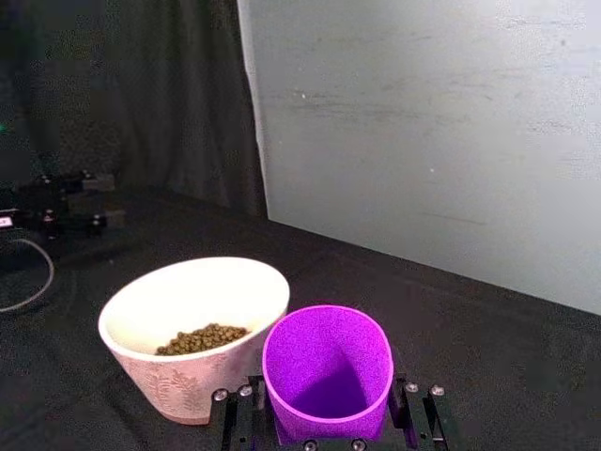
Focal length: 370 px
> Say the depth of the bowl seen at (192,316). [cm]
33.0cm
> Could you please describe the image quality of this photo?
The photo looks somewhat grainy, with dark areas that show little detail.
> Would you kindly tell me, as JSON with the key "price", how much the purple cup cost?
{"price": "can't tell from the photo"}
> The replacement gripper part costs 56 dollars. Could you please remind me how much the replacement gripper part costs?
56 dollars
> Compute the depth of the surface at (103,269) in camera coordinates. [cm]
48.8cm
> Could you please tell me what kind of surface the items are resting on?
They are on a surface covered with black fabric.
